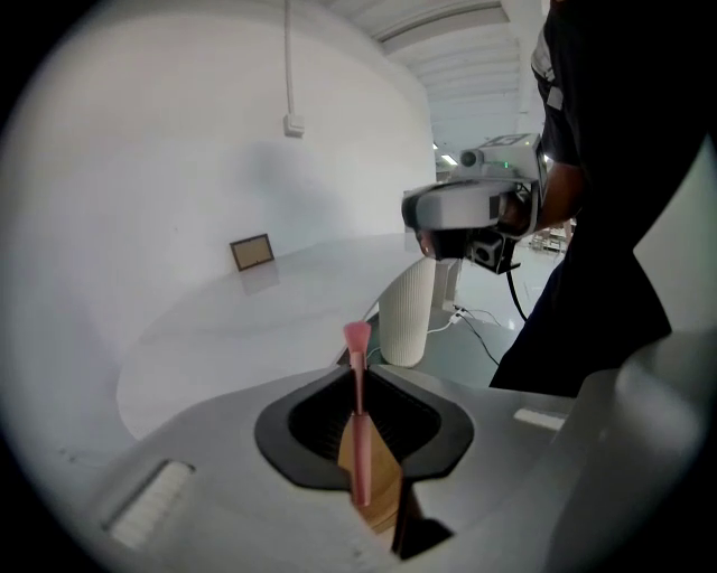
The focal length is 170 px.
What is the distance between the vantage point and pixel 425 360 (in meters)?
0.95

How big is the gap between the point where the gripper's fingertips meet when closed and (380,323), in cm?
88.0

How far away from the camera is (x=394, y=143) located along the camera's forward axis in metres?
1.22

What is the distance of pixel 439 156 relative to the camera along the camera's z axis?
4.53 meters

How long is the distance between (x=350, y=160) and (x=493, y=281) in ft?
9.06

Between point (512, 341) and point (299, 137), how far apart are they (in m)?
1.81

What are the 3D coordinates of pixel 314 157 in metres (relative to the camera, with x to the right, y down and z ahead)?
(-0.233, -0.664, 0.751)

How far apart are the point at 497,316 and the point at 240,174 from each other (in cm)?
250.3

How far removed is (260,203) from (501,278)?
336.4 cm

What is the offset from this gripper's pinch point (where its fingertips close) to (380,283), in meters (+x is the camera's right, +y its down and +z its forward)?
(0.040, -0.053, 0.258)

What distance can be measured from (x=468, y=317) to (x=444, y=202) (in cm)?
147.3

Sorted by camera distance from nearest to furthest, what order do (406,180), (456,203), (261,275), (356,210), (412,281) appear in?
(456,203) < (261,275) < (412,281) < (356,210) < (406,180)

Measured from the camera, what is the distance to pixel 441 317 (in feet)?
4.36

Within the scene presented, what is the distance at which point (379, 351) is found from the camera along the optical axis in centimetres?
107.9

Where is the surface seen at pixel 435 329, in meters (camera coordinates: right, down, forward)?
(0.579, 0.351, 1.191)

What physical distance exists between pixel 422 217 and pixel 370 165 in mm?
1241

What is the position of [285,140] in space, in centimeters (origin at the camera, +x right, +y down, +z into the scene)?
(-34.7, -67.6, 61.8)

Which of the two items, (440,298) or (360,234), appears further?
(440,298)

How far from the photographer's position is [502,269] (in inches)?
6.31

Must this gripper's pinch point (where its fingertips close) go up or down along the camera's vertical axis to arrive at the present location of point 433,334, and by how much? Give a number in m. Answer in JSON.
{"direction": "down", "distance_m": 0.320}

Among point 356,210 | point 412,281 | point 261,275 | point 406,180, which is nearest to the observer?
point 261,275

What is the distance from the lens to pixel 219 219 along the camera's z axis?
528 millimetres

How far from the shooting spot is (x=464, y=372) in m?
0.81

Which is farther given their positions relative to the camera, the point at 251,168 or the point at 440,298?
the point at 440,298

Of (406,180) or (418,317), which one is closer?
(418,317)

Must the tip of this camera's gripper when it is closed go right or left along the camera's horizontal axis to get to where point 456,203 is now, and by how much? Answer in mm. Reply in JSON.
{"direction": "right", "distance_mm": 62}

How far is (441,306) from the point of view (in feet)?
4.96
